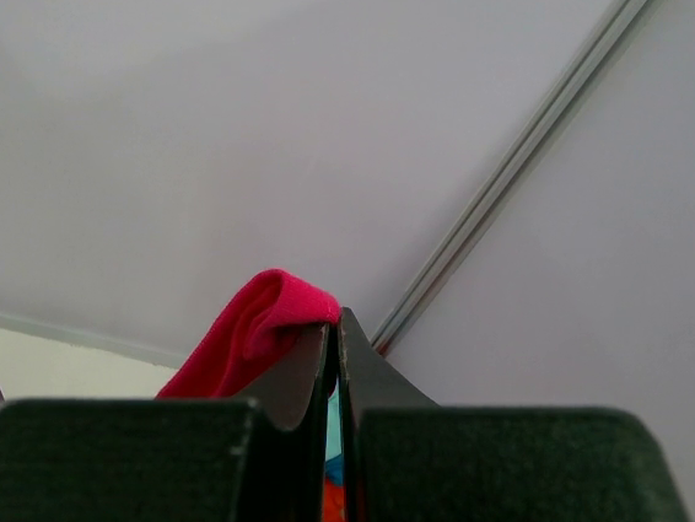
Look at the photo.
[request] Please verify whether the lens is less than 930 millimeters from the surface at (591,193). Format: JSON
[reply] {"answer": true}
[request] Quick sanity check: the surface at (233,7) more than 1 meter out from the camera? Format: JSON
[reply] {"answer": false}
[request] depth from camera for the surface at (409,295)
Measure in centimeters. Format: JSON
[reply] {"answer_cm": 78.2}
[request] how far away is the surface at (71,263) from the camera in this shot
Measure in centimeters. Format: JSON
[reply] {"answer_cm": 69.8}
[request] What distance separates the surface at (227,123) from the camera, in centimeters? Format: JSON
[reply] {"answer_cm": 58.7}
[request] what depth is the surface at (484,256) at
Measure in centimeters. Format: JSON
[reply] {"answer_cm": 67.6}
